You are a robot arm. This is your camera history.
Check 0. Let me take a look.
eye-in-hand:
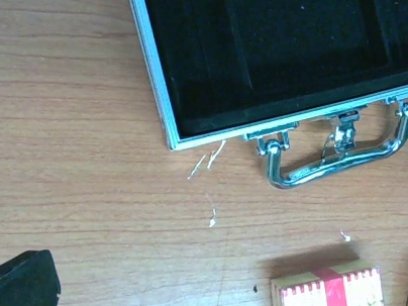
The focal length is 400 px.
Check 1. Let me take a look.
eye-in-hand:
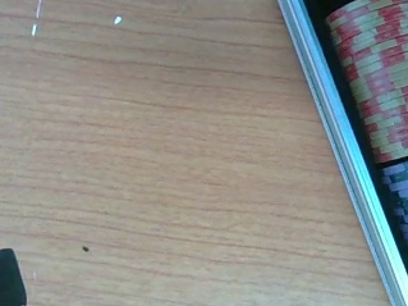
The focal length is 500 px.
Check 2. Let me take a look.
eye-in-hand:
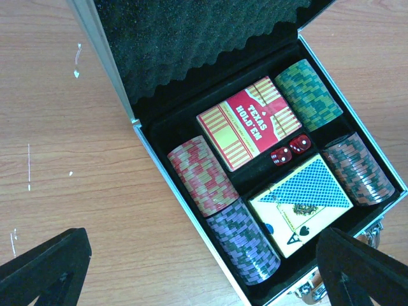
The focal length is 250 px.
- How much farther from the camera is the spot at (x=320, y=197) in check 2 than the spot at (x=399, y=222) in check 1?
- 4.2 centimeters
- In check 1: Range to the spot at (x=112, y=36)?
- 24.3 centimeters
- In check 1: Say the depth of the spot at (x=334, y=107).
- 20.5 centimeters
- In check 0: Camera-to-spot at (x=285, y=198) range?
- 24.6 centimeters
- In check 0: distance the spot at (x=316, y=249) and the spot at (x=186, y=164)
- 10.0 centimeters
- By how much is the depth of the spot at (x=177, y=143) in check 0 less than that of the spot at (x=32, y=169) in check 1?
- 3.5 centimeters
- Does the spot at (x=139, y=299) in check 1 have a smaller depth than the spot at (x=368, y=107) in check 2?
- Yes
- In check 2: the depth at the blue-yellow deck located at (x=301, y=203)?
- 24.6 centimeters
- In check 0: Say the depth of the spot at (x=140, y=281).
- 22.8 centimeters
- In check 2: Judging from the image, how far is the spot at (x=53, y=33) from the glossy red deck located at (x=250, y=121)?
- 23.5 centimeters
